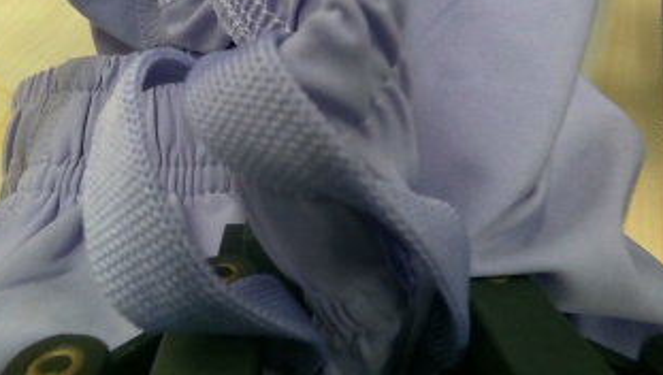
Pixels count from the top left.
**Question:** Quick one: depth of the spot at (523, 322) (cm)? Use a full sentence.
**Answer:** In this image, the depth of the spot at (523, 322) is roughly 6.7 cm.

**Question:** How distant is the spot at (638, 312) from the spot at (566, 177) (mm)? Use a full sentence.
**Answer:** The estimated distance from the spot at (638, 312) to the spot at (566, 177) is 25 mm.

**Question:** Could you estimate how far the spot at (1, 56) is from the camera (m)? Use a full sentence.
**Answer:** In this image, the depth of the spot at (1, 56) is roughly 0.209 m.

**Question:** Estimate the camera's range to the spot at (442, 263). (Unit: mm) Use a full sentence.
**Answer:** Measured from the camera, the spot at (442, 263) is 67 mm away.

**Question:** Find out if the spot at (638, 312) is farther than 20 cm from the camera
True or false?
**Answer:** false

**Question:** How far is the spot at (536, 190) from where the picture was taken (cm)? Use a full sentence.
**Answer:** The spot at (536, 190) sits 7.9 cm from the camera.

